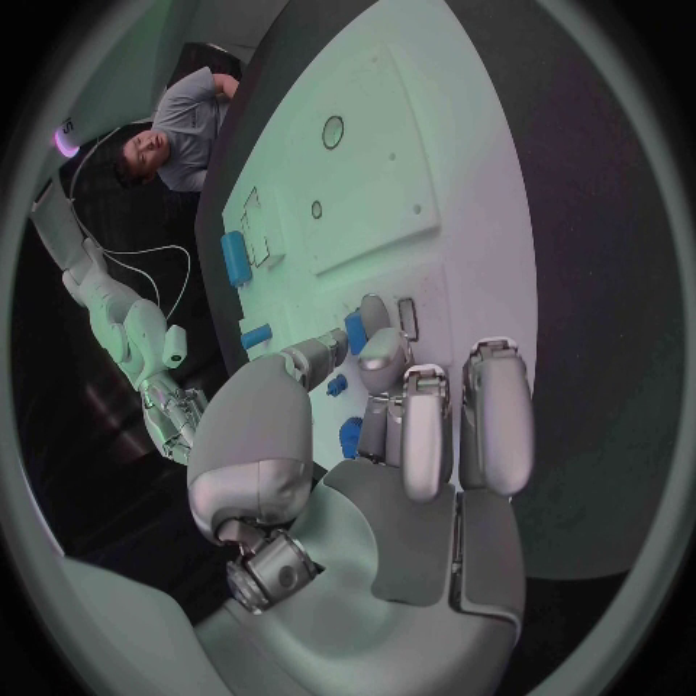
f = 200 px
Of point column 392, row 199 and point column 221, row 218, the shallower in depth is point column 392, row 199.
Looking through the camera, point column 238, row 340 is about 0.448m away.
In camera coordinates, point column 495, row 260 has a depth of 0.087m.
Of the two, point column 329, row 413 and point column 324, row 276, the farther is point column 329, row 413.
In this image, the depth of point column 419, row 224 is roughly 0.104m.
